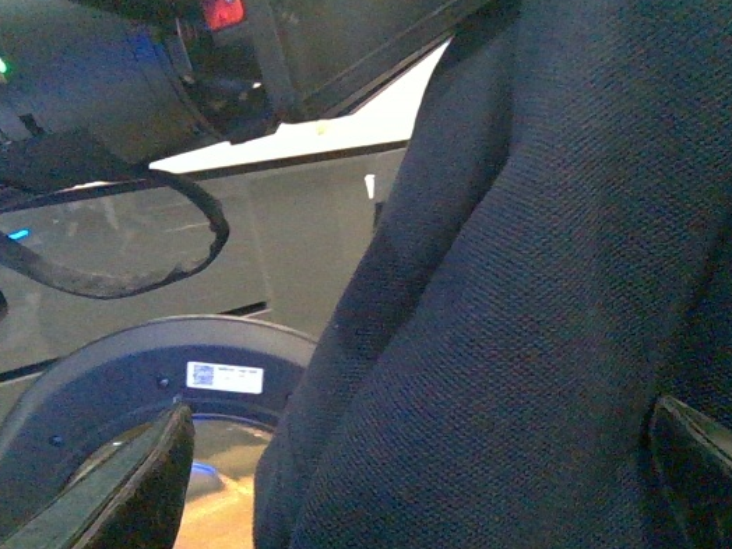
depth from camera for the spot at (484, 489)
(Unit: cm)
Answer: 8.0 cm.
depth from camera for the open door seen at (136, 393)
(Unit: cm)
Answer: 54.2 cm.
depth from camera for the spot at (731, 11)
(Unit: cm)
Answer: 8.5 cm.
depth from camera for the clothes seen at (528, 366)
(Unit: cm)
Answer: 8.2 cm.
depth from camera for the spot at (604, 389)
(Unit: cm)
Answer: 8.6 cm.
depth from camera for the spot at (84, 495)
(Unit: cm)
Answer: 7.2 cm.
